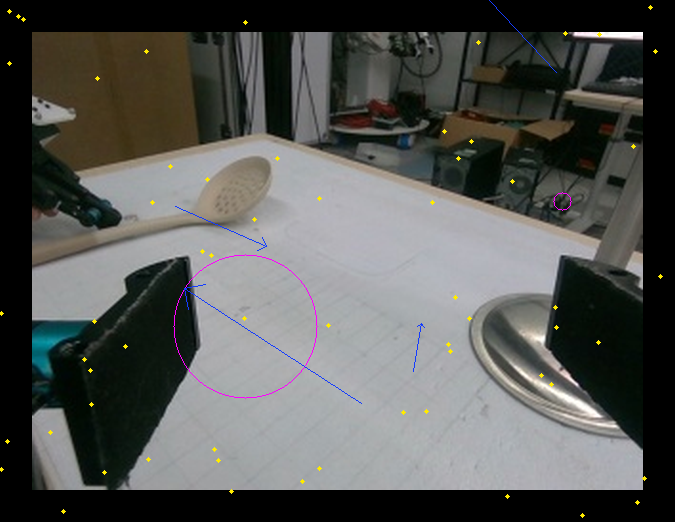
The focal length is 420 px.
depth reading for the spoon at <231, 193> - 0.506 meters.
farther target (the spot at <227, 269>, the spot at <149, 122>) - The spot at <149, 122>.
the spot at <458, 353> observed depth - 0.313 meters.
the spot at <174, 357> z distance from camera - 0.078 meters.
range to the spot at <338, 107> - 3.241 meters.
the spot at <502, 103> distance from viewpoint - 3.251 meters.
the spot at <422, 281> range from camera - 0.396 meters.
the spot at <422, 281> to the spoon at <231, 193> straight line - 0.259 meters.
